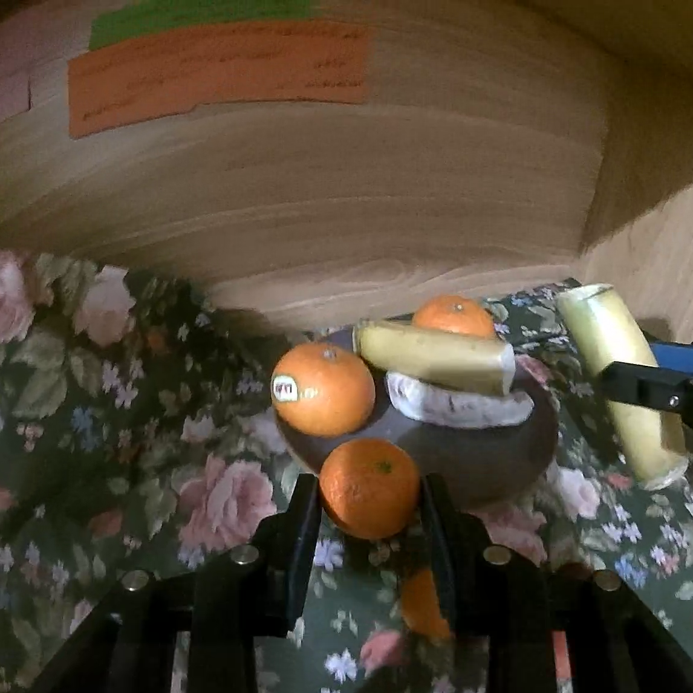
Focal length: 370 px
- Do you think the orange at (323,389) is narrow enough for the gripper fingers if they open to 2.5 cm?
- Nope
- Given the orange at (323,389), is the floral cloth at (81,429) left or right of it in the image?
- Left
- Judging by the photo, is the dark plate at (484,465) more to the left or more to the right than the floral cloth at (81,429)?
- Right
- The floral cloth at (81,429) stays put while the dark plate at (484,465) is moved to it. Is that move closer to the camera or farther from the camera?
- Closer
